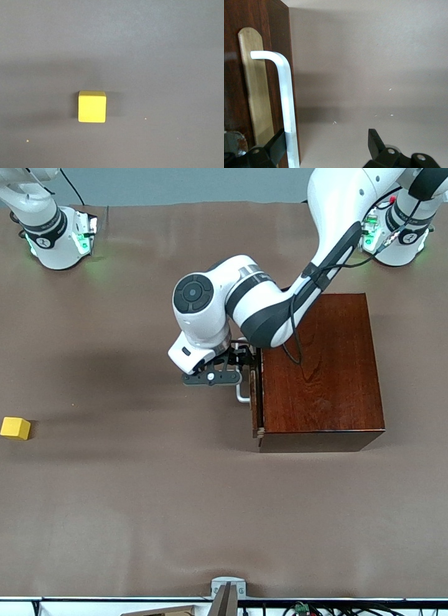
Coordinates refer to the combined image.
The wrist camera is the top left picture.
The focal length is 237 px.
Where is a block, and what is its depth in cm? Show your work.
Pixel: (93, 107)
Edge pixels: (91, 90), (91, 123)
Apparent span = 123 - 90 = 33 px
Actual span: about 6.1 cm
Depth = focal length * actual span / apparent span = 237 * 6.1 / 33 = 43.8 cm
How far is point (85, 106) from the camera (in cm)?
42.4
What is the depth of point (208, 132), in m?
0.487
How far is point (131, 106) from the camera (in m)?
0.474
